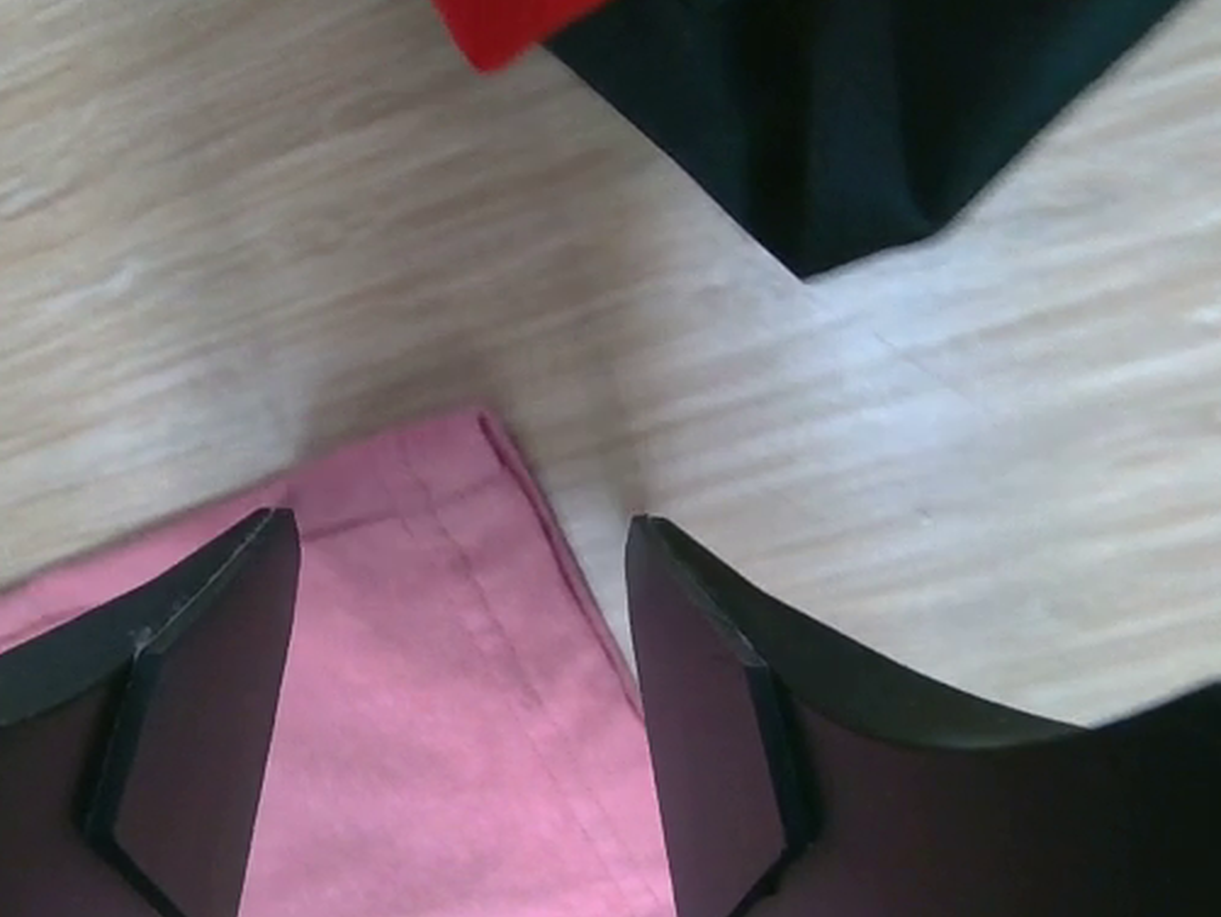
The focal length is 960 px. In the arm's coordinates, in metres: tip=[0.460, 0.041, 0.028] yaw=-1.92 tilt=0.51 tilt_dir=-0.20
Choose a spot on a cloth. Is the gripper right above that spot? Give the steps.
Cloth: pixel (460, 845)
Where the gripper would land: (460, 512)
Gap right in the picture ≈ 0.000 m
Gap up in the picture ≈ -0.076 m
Picture right, in the arm's axes = (cos(yaw), sin(yaw)) = (cos(-1.92), sin(-1.92)) = (-0.342, -0.940)
Picture up, in the arm's axes = (-sin(yaw), cos(yaw)) = (0.940, -0.342)
Move = gap right * picture right + gap up * picture up = 0.000 * (-0.342, -0.940) + (-0.076) * (0.940, -0.342) = (-0.071, 0.026) m
Target = tip + move = (0.460, 0.041) + (-0.071, 0.026) = (0.389, 0.067) m
Length of the move = sqrt((-0.071)^2 + 0.026^2) = 0.076 m
Lined up (within 0.02 m)? 0.076 >= 0.02, so no
